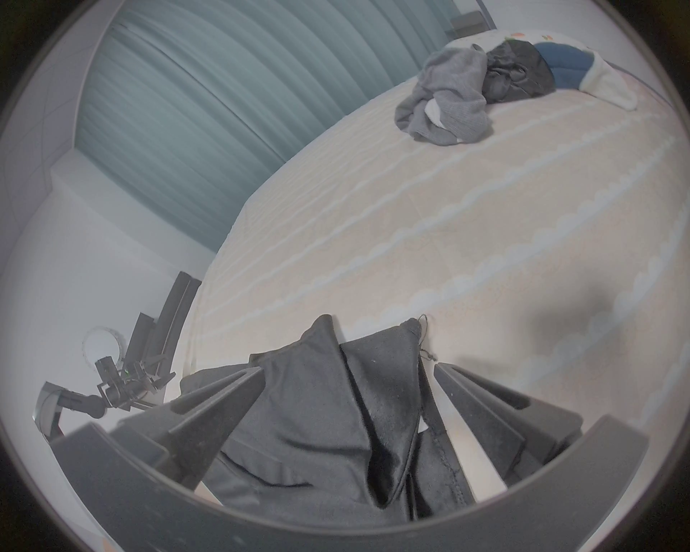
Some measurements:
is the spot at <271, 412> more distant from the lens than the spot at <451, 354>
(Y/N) Y
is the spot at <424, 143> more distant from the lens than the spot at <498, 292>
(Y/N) Y
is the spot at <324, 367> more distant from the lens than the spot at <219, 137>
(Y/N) N
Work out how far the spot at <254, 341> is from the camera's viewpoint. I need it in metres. 0.26 meters
